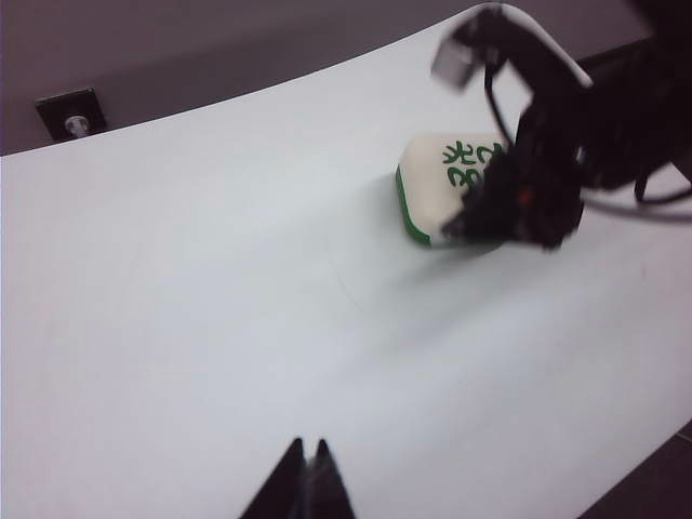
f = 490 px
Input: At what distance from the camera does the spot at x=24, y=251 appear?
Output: 365 mm
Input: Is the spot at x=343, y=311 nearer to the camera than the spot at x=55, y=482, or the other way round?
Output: the spot at x=55, y=482
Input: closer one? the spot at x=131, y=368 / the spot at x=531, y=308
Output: the spot at x=131, y=368
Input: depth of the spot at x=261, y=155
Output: 438 mm
